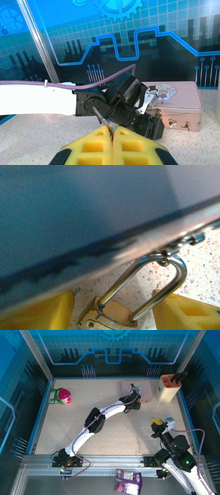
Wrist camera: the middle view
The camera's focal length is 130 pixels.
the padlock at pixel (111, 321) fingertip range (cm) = 2
